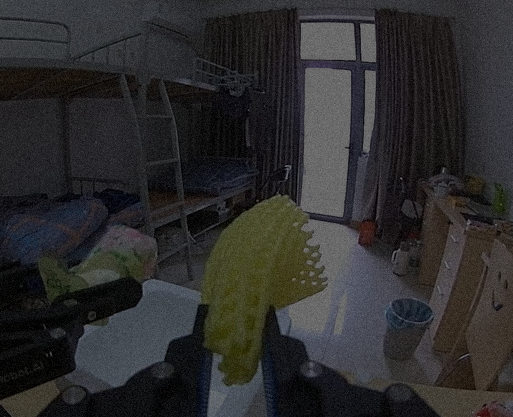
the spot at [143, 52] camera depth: 5 feet.
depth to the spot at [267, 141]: 12 feet.
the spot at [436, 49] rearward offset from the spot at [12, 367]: 8 feet.
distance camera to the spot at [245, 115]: 10 feet.
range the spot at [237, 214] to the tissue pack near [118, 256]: 11 feet.
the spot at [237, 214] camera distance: 11 feet.
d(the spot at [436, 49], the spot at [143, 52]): 10 feet.
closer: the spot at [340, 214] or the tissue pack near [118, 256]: The tissue pack near [118, 256].
